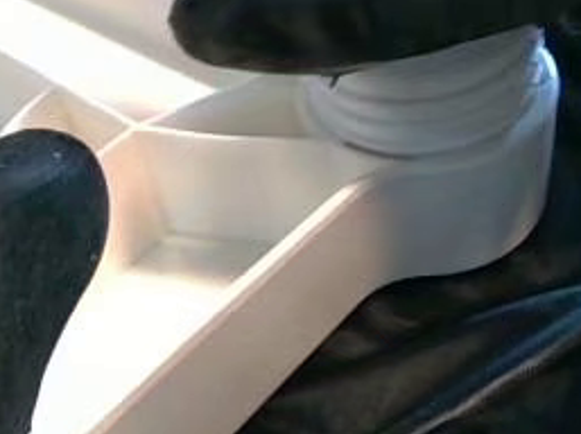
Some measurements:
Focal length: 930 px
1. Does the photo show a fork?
no
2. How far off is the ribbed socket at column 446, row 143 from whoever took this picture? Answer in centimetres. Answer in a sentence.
The ribbed socket at column 446, row 143 is at a depth of 18.4 cm.
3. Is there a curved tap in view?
no
